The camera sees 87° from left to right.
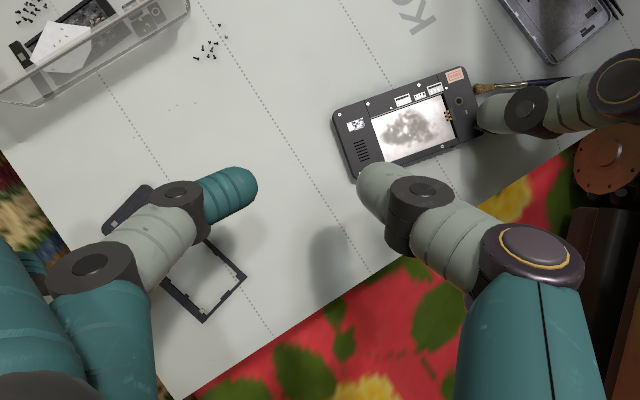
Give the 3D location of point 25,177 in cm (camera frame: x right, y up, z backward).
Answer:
(-24.0, 1.8, -27.5)

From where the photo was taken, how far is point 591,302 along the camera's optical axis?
1.471 feet

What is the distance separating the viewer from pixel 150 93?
27.7cm

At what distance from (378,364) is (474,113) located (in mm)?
439

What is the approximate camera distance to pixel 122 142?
0.277m

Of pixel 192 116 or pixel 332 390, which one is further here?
pixel 332 390

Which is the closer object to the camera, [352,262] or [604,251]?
[352,262]

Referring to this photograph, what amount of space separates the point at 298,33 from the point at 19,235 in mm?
420

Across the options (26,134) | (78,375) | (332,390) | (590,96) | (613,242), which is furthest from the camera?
(332,390)

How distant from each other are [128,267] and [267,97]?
19.4 cm

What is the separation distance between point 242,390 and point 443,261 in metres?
0.520

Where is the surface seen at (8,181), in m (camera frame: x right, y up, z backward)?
(-0.422, 0.025, -0.456)

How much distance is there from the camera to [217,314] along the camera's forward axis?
0.286m

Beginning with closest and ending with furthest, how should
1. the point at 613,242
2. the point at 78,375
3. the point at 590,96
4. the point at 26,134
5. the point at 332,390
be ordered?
the point at 78,375 → the point at 590,96 → the point at 26,134 → the point at 613,242 → the point at 332,390

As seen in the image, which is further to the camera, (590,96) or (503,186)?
(503,186)

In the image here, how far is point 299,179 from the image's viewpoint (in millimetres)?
285

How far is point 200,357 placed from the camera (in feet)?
0.942

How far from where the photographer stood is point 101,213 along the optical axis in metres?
0.279

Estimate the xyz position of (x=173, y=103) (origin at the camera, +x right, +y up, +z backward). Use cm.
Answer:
(-12.1, 8.0, -27.8)

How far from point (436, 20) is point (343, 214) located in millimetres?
182

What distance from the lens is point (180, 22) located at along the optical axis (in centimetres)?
27.6

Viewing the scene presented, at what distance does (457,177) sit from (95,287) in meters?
0.268

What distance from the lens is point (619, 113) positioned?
0.179 meters
